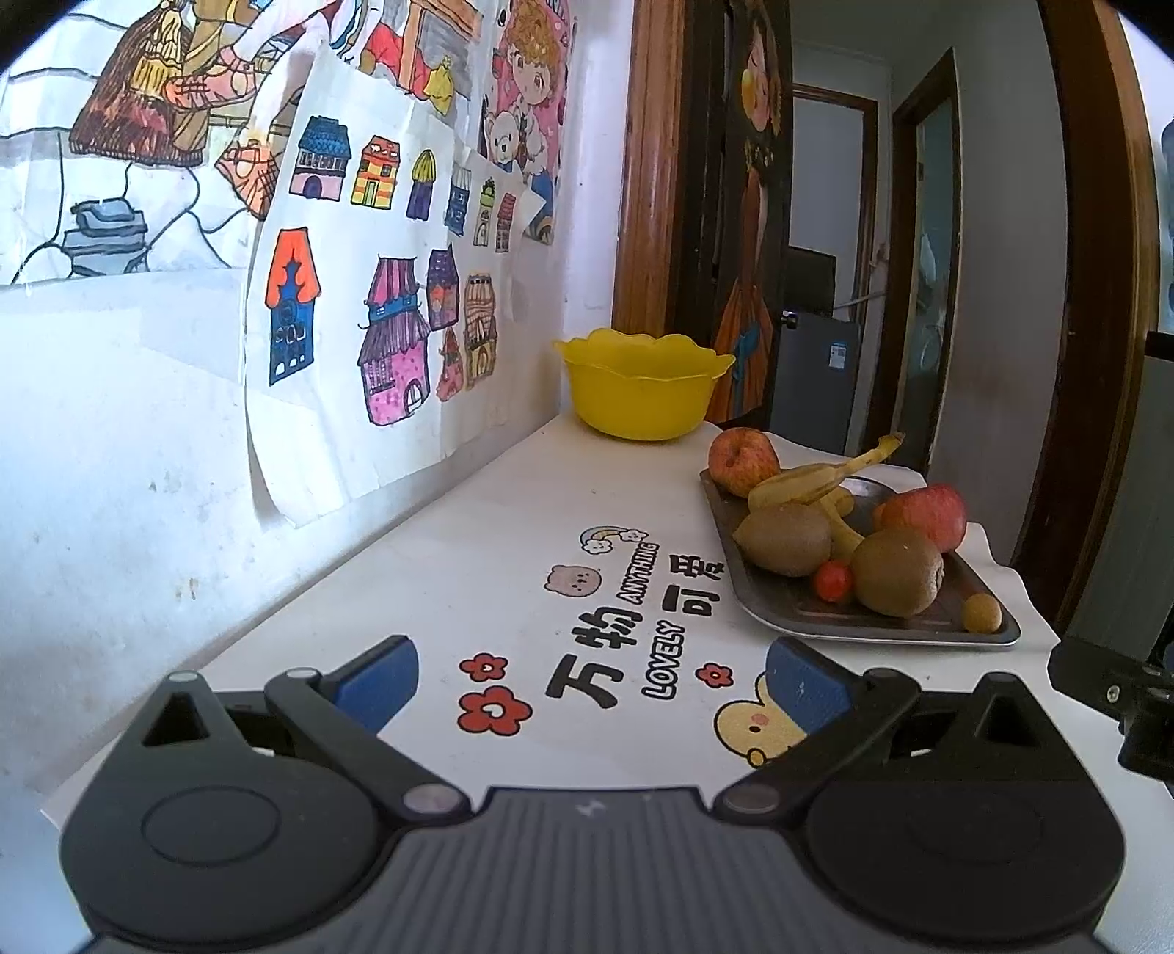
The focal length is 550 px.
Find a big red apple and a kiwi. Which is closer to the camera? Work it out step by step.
Big red apple: at (743, 459), depth ≈ 46.0 cm
Kiwi: at (789, 541), depth ≈ 32.9 cm
Comparison: 32.9 < 46.0
Closer: kiwi
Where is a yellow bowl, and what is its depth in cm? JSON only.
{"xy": [633, 385], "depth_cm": 57.5}
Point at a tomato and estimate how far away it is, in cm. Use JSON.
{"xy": [833, 577], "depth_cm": 31.4}
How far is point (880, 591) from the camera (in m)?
0.294
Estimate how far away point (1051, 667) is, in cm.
24.9
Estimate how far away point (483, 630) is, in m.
0.267
